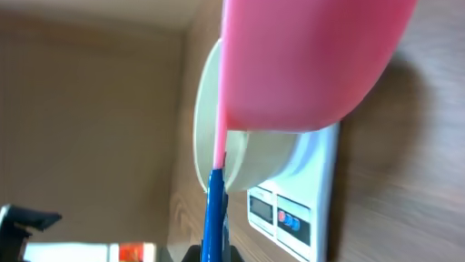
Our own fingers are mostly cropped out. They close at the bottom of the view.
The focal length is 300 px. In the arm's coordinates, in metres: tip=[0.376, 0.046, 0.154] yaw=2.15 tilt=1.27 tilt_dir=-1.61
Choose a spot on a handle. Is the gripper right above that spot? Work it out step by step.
Handle: pixel (213, 226)
Spot straight below the gripper: right of the image
Gap right in the image ≈ 0.020 m (measured parallel to the ground, though from here the point appears left of the landing spot)
Gap up in the image ≈ 0.013 m
Image right, in the arm's axes = (cos(yaw), sin(yaw)) = (cos(2.15), sin(2.15)) = (-0.547, 0.837)
Image up, in the arm's axes = (-sin(yaw), cos(yaw)) = (-0.837, -0.547)
Move = gap right × image right + gap up × image up = 0.020 × (-0.547, 0.837) + 0.013 × (-0.837, -0.547) = (-0.022, 0.010) m
Goal = tip + move = (0.376, 0.046) + (-0.022, 0.010) = (0.354, 0.056) m
Length of the move = √((-0.022)² + 0.010²) = 0.024 m
Lined up (within 0.02 m)? 0.024 ≥ 0.02, so no
